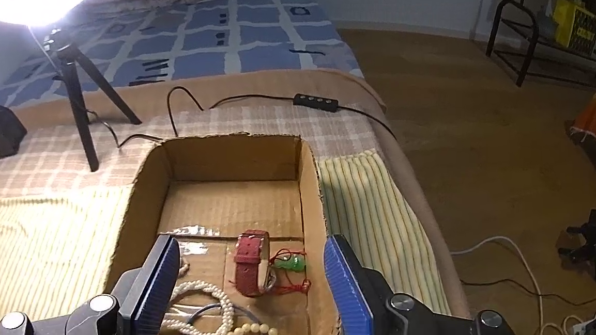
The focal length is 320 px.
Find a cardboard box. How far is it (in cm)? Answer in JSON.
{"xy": [208, 190], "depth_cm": 36.1}
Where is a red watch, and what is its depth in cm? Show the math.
Pixel: (254, 243)
Opposite edges: (251, 229), (252, 297)
Size in pixels = √((252 − 251)² + (297 − 229)²) = 68 px
True size ≈ 5.6 cm
Distance from the camera = focal length × true size / size in pixels = 320 × 5.6 / 68 = 26.4 cm
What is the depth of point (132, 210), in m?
0.282
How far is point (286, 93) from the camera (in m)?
0.511
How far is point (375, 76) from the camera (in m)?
1.199
